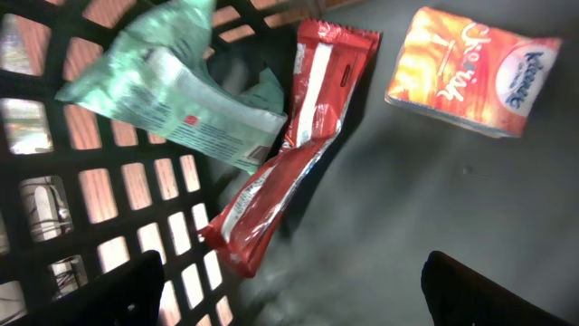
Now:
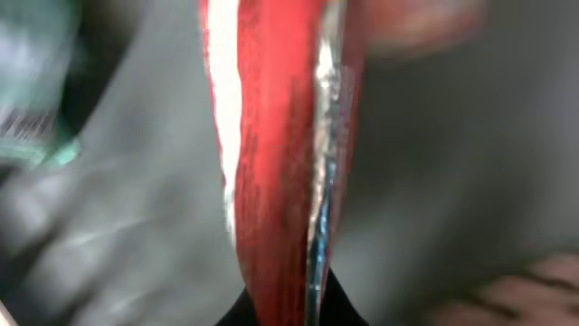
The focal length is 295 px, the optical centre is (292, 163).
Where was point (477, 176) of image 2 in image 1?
out of view
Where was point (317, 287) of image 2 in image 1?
on the gripper
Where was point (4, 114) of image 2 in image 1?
[258, 145]
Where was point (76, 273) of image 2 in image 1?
hidden
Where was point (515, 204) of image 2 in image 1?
out of view
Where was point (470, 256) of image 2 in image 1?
out of view
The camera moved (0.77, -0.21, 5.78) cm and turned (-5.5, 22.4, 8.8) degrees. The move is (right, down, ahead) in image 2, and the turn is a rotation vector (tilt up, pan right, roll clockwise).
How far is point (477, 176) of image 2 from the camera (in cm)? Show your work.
In image 1: out of view, so can't triangulate
Estimated depth ≈ 17.8 cm
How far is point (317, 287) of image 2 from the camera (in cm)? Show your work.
In image 1: it moves with the camera, so can't triangulate
Estimated depth ≈ 6.5 cm
